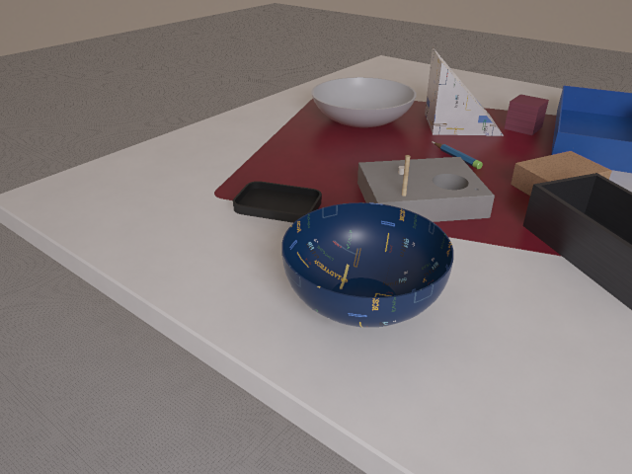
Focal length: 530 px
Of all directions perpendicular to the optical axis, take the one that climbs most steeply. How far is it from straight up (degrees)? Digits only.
33
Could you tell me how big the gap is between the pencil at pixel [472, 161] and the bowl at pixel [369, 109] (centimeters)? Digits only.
6.7
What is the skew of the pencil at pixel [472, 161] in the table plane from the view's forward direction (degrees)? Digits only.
31
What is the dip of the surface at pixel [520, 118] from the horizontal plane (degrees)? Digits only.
90
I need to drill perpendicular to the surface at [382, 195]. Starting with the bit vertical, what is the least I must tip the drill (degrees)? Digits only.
0
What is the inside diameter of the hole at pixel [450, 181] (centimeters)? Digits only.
4.0
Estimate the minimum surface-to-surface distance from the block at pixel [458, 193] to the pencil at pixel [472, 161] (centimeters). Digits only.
3.6
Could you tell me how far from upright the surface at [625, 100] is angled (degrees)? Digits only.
0
